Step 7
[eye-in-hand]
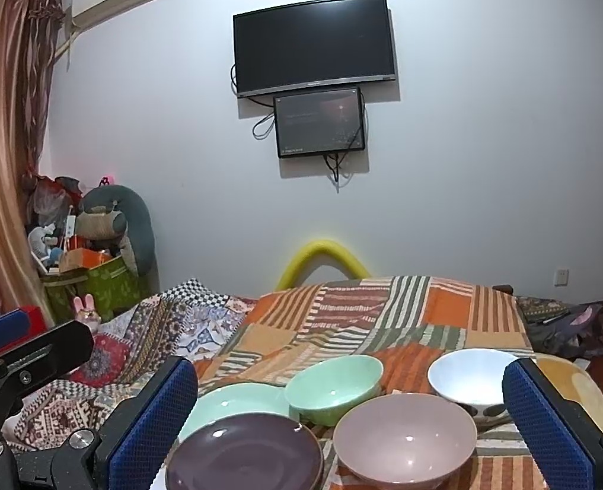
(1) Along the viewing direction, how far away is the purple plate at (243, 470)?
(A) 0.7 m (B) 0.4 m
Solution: B
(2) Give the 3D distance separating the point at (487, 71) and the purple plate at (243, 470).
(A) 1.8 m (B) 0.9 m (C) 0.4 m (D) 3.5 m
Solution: A
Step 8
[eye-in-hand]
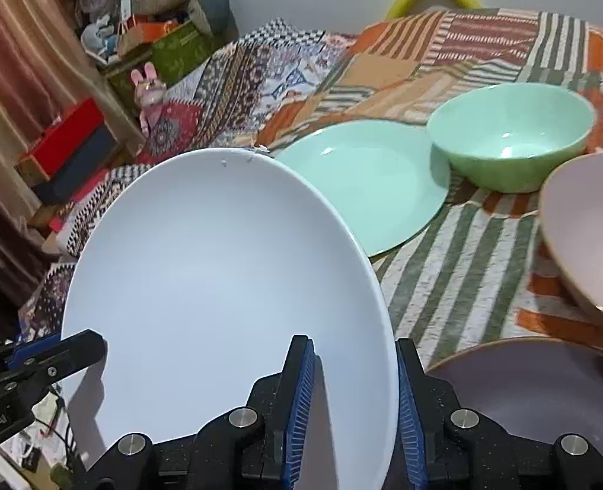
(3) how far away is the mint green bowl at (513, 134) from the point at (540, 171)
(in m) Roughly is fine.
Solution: 0.1 m
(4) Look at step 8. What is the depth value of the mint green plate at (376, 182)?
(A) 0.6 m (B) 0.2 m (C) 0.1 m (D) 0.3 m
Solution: D
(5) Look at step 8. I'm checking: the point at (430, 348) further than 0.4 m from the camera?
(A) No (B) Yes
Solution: A
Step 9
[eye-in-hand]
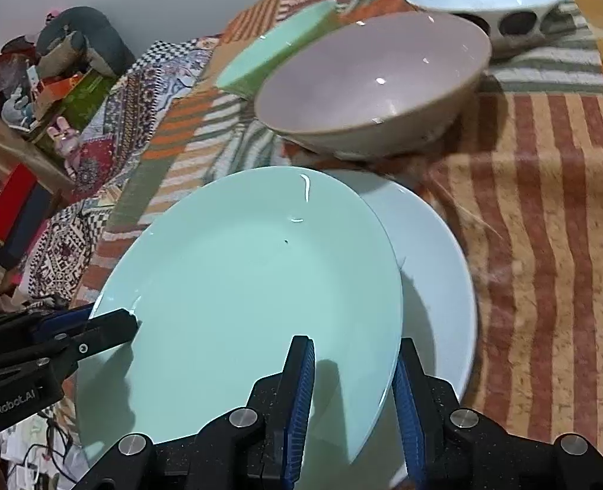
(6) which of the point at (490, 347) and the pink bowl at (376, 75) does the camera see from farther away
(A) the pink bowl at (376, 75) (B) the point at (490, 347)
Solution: A
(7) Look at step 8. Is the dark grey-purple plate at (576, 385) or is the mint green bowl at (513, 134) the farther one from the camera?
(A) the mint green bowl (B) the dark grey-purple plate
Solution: A
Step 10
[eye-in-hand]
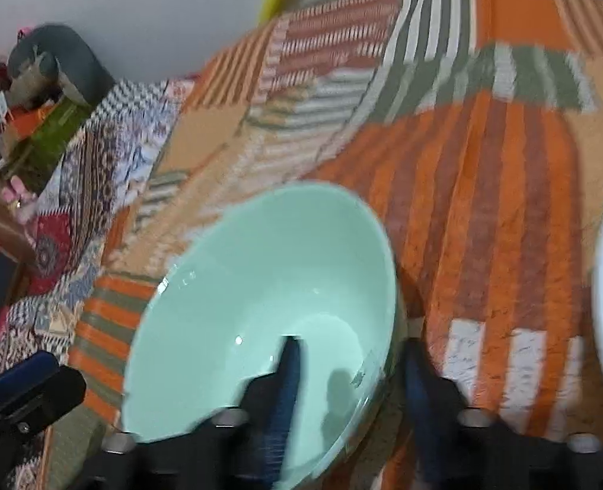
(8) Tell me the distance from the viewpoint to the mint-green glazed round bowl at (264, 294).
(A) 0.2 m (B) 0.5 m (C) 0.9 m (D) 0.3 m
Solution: A
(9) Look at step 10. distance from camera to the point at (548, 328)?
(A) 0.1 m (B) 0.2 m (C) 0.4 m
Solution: A
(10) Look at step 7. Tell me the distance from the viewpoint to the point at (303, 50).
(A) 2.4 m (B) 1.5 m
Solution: B
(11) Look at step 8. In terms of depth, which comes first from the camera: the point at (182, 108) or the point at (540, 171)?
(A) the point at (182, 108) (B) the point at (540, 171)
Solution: B
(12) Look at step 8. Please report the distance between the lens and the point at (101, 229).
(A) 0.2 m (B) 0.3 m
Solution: A
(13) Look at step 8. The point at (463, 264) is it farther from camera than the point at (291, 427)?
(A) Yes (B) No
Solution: A
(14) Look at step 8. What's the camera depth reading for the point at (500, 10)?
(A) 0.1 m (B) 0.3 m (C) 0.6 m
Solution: C
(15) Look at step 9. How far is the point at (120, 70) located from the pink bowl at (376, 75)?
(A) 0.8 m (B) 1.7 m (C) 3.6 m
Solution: B
